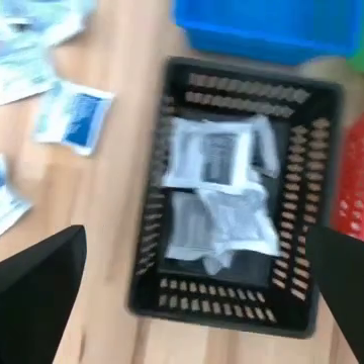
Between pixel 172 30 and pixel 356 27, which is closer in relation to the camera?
pixel 356 27

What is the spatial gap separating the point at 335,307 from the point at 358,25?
177mm

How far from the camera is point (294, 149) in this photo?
0.785ft

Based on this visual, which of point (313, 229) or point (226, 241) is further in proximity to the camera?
point (226, 241)

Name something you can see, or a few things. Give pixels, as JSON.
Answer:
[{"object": "black mesh tray", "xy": [304, 192]}]

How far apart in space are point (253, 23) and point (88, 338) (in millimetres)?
269

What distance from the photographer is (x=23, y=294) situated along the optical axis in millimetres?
68

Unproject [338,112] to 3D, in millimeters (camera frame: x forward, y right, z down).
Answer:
(200, 94, -42)

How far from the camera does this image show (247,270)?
24.2 centimetres

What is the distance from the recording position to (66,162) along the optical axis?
0.243 metres

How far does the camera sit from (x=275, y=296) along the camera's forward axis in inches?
8.92

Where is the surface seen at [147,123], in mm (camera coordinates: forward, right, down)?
(249, -27, -44)

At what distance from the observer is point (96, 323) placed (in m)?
0.239

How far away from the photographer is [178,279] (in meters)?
0.233

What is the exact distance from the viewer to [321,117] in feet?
0.703

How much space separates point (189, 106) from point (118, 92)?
0.181ft

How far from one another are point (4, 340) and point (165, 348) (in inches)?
7.98

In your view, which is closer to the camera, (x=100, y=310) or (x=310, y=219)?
(x=310, y=219)
